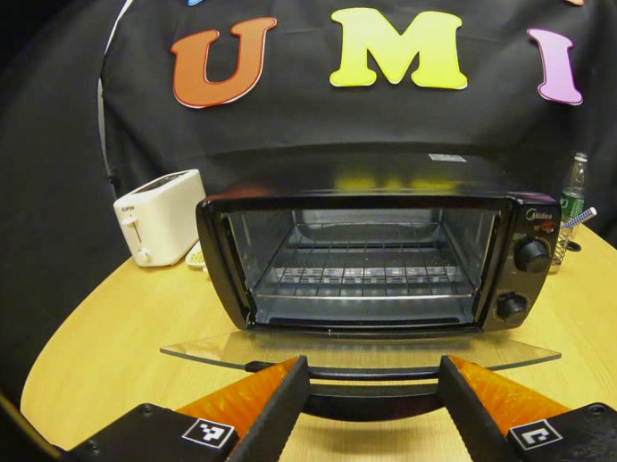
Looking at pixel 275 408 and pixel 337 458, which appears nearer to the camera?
pixel 275 408

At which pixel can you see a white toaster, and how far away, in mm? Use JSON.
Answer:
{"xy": [161, 216], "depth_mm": 446}

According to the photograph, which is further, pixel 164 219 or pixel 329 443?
pixel 164 219

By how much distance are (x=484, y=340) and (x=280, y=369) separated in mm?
235

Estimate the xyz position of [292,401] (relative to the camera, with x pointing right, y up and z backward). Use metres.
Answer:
(-0.013, -0.088, -0.110)

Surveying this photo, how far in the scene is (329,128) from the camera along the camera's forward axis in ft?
2.00

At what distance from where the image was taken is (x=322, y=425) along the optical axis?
18.9 centimetres

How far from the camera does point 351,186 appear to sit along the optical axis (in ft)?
0.69

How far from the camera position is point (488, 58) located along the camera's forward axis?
0.46 metres

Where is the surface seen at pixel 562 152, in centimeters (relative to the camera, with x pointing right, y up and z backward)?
(64.3, 26.2, -50.0)

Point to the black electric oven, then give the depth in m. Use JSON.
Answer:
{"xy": [527, 229], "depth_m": 0.172}

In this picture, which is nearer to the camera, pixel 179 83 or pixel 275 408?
pixel 275 408

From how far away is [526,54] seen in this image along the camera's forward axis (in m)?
0.42

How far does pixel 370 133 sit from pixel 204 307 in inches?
20.24

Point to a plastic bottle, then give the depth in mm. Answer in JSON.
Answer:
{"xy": [572, 193], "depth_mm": 357}

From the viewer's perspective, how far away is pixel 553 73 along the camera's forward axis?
41.2 centimetres

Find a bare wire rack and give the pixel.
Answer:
(362, 269)

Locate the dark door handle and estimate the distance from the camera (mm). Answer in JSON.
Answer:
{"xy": [371, 403], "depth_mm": 120}

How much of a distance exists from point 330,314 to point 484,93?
63.8 cm

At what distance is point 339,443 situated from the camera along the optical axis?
169 mm

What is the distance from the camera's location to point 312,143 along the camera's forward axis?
0.63m
